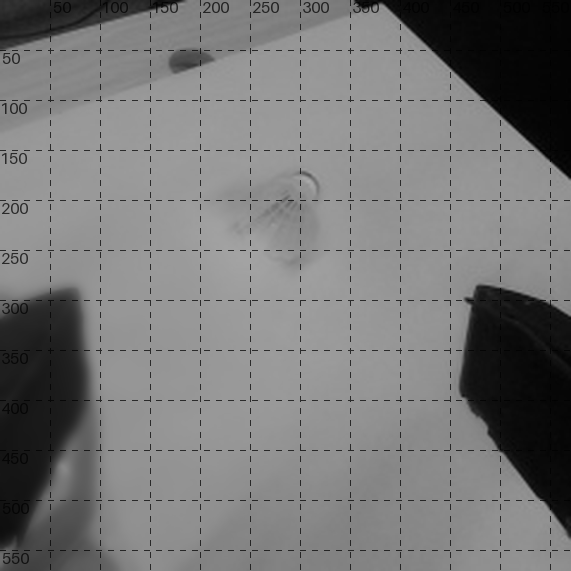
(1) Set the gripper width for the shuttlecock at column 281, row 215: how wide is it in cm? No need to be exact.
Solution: About 8 cm
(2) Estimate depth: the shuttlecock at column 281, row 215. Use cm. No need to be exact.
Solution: About 41 cm
